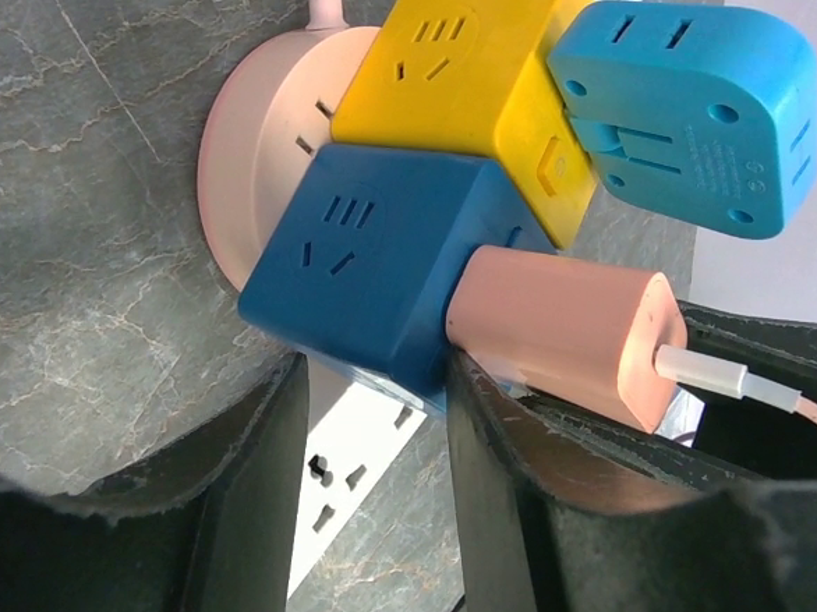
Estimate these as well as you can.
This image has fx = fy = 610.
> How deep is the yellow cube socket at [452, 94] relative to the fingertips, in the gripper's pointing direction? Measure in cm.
about 6.2 cm
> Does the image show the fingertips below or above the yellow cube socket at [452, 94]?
below
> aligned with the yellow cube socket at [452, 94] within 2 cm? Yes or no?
no
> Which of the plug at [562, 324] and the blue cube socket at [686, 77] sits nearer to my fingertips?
the plug
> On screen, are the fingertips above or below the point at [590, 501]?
above
